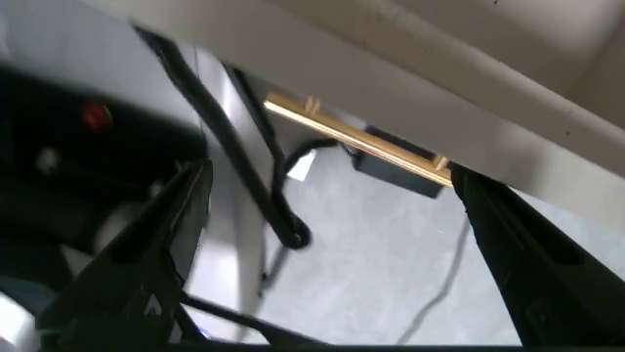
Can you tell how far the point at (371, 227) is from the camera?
31.9 inches
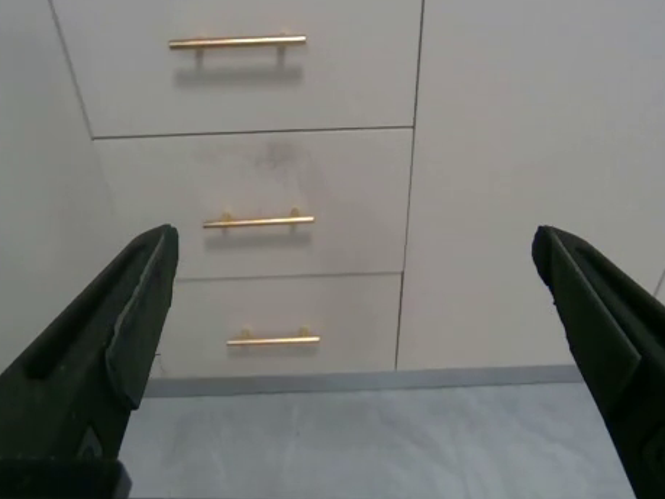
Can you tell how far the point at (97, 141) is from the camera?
23.3 inches
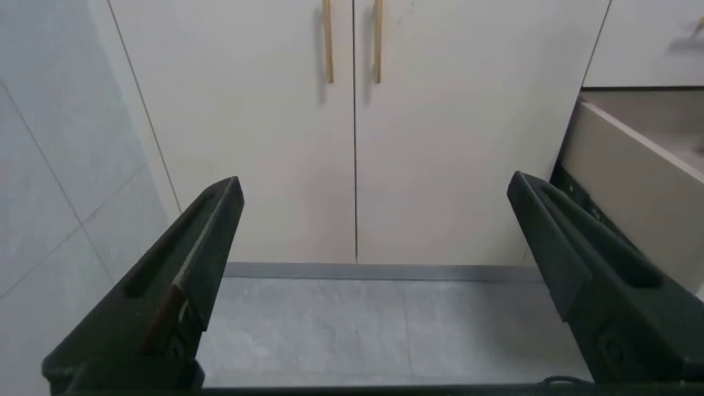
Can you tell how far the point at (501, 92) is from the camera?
25.5 inches
